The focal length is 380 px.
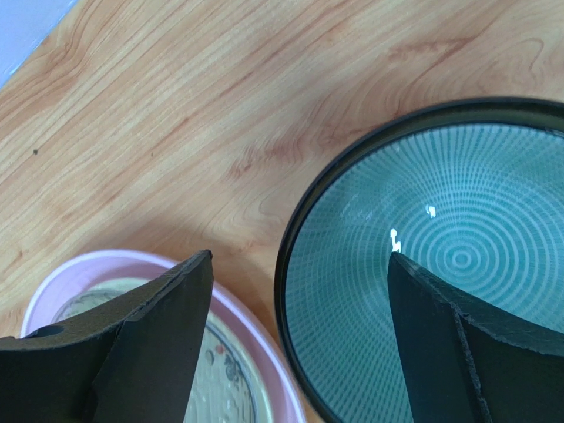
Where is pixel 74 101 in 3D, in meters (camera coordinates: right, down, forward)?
(-0.124, -0.066, 0.235)

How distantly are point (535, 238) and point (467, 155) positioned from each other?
46mm

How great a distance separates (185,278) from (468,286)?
0.109 m

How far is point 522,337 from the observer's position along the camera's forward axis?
0.068 meters

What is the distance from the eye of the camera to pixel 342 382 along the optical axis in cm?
13.3

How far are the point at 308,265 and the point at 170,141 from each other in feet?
0.418

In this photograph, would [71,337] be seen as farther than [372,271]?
No

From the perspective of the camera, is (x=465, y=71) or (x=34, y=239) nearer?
(x=465, y=71)

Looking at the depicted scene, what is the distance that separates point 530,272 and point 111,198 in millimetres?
224

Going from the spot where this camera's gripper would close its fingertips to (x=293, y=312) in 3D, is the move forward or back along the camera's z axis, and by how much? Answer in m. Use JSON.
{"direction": "back", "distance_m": 0.022}

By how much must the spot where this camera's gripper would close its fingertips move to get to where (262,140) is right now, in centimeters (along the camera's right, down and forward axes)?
(-1.7, -5.6, 4.6)

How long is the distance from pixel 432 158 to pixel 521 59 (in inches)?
2.94

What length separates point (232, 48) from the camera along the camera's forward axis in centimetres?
19.2

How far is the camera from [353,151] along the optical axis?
11.1cm

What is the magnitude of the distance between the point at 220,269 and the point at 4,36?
18.3 cm

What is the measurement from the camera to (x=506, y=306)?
14.1cm

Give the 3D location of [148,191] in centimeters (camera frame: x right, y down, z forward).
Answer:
(-7.7, -1.1, 22.7)

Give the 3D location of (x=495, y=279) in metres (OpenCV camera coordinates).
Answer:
(0.083, 0.026, 0.143)

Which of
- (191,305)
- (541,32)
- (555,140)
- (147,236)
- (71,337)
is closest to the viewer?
(71,337)

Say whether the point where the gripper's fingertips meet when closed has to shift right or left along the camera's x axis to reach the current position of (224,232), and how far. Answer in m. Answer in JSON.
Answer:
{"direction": "left", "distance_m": 0.039}

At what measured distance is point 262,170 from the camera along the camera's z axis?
0.650 ft

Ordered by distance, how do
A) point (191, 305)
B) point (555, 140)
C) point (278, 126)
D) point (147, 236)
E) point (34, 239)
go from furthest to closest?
point (34, 239) → point (147, 236) → point (278, 126) → point (191, 305) → point (555, 140)

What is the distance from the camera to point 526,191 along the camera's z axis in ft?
0.391

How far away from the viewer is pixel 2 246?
28.5 centimetres

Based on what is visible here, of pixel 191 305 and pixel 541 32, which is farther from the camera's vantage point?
pixel 541 32

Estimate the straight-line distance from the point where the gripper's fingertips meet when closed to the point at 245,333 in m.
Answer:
0.063

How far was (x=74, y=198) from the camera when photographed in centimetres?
25.0
